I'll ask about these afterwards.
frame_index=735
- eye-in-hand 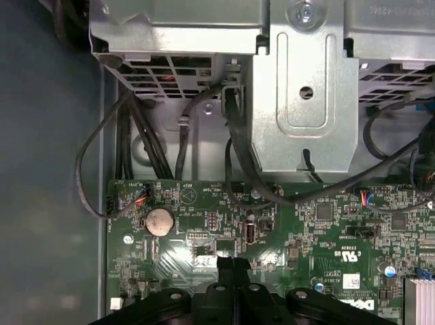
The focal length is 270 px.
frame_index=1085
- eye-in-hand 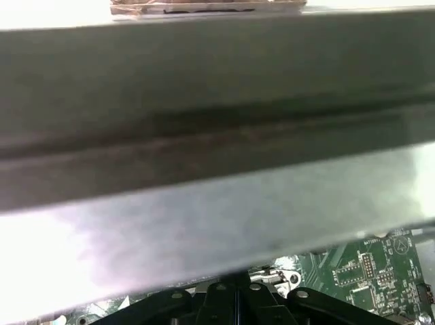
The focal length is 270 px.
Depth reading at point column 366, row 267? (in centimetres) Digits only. 18.4
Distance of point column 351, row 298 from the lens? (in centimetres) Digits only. 17.8
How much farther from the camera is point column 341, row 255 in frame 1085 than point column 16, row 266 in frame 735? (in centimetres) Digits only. 6.9
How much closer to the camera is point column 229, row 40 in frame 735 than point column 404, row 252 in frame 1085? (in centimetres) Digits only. 6.8
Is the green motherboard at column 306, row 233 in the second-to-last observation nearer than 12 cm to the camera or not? no
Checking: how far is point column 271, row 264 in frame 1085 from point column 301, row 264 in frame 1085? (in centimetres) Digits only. 2.2
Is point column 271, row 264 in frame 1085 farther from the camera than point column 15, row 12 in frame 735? yes
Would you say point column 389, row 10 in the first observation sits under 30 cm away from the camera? yes
